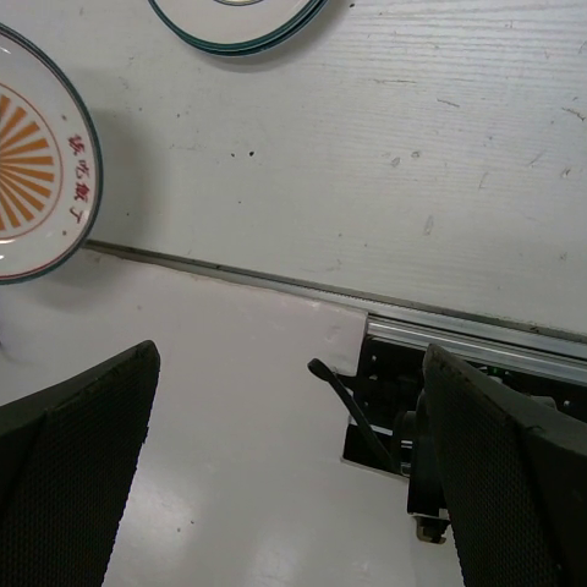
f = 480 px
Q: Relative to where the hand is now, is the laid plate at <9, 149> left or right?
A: Left
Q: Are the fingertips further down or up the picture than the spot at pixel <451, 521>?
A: Up
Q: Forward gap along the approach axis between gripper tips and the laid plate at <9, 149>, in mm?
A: Approx. 244mm
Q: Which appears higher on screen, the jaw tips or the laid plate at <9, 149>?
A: The laid plate at <9, 149>
